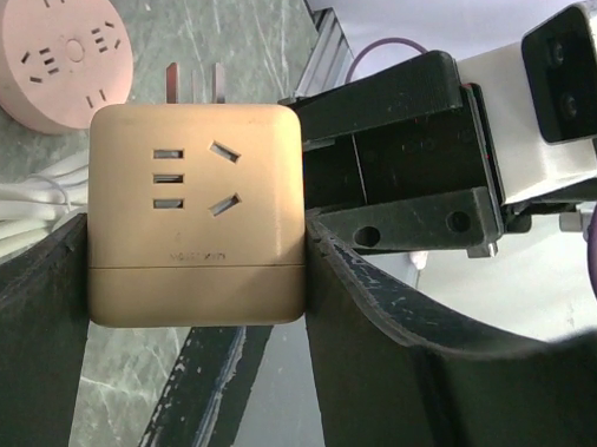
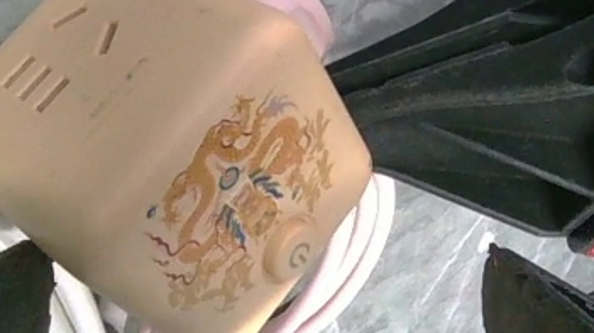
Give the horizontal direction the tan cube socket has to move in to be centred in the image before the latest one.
Right

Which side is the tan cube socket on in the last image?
Left

